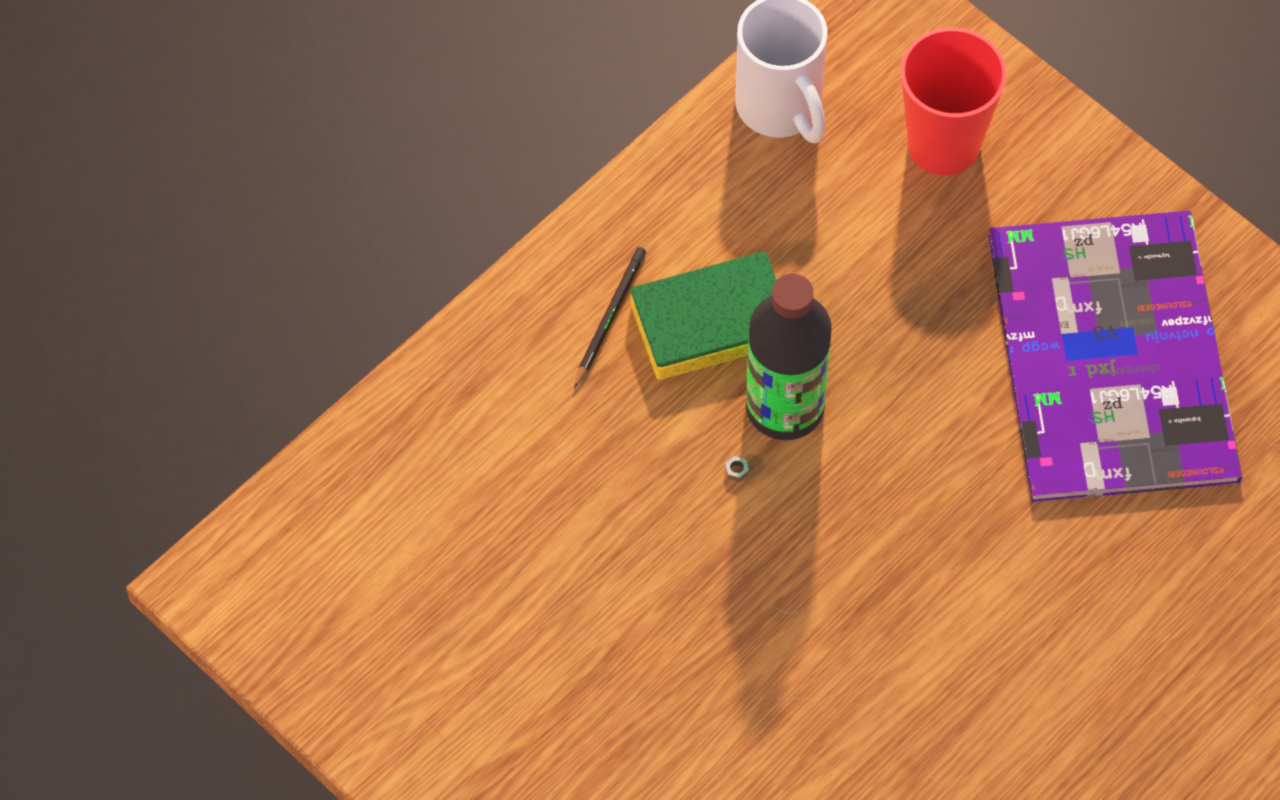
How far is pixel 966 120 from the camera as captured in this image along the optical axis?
283.2 centimetres

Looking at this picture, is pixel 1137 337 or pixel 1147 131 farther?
pixel 1147 131

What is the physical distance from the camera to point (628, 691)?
272.4 centimetres

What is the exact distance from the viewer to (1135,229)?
2888 mm

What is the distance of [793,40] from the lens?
2.934 metres

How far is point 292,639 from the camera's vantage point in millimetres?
2744

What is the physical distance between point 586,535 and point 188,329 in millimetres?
911

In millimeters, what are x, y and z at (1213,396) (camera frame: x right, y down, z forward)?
(438, -3, 2820)

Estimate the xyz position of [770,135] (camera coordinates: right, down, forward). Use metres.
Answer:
(0.104, -0.211, 2.941)

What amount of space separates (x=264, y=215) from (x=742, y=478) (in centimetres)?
98.4

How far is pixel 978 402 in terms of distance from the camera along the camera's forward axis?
283.2 centimetres

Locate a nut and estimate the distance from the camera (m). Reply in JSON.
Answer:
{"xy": [737, 475], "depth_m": 2.795}

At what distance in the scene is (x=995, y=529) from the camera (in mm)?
2783

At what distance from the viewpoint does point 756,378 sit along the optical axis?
2753 mm

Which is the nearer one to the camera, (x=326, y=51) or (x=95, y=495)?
(x=95, y=495)

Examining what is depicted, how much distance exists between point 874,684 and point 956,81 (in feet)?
1.649

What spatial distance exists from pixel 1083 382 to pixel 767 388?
0.256m

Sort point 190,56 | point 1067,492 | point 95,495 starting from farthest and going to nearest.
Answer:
point 190,56
point 95,495
point 1067,492

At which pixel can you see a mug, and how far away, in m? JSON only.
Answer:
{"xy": [781, 69], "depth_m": 2.853}
